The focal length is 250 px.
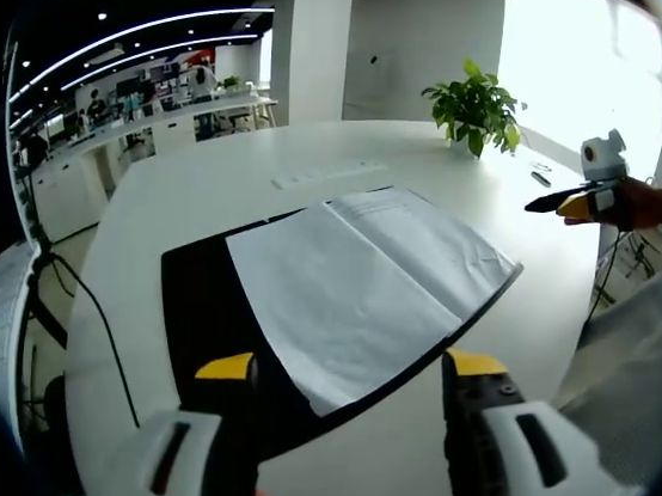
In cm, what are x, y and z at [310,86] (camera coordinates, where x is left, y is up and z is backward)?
(27.0, 182.1, -243.4)

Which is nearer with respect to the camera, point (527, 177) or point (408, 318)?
point (408, 318)

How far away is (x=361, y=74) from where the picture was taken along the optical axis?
2.94 m

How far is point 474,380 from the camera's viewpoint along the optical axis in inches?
2.86

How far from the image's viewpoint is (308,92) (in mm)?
2473

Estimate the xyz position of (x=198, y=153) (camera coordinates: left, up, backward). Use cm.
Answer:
(45.5, 31.4, -73.1)

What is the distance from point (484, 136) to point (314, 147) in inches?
22.98

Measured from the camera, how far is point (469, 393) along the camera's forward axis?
0.218 feet

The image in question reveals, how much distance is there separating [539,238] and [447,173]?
1.049ft

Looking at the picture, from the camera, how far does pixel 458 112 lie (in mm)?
715

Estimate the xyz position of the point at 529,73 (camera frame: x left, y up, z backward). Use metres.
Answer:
(-1.795, 1.611, -1.328)

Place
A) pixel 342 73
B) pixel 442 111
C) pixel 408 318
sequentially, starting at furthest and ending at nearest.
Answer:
pixel 342 73
pixel 442 111
pixel 408 318

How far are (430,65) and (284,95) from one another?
1706mm

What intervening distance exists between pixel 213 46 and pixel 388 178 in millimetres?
7397

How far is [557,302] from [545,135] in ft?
7.50

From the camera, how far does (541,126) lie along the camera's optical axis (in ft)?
4.86

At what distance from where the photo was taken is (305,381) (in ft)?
0.68

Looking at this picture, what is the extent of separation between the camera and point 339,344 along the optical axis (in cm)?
23.7

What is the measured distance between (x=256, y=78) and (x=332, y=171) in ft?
21.73

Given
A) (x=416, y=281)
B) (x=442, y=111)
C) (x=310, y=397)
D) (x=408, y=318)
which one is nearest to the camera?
(x=310, y=397)

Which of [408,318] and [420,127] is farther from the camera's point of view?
[420,127]

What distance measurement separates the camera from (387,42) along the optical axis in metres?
2.39

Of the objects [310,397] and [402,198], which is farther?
[402,198]
